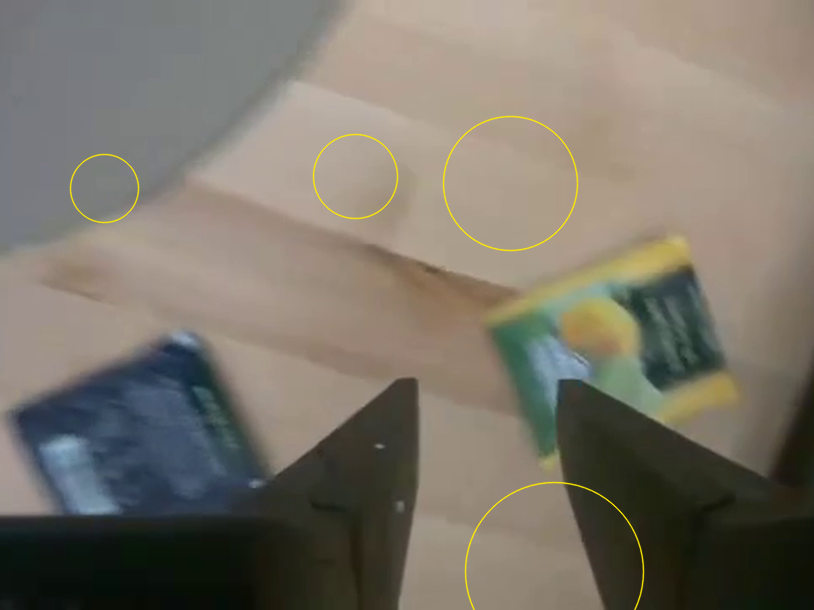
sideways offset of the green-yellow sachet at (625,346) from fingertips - 5.7 centimetres to the right
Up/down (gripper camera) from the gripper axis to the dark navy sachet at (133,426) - down
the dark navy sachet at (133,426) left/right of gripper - left
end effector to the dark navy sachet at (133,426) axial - 7.0 centimetres
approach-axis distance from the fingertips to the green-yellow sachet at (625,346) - 8.8 centimetres
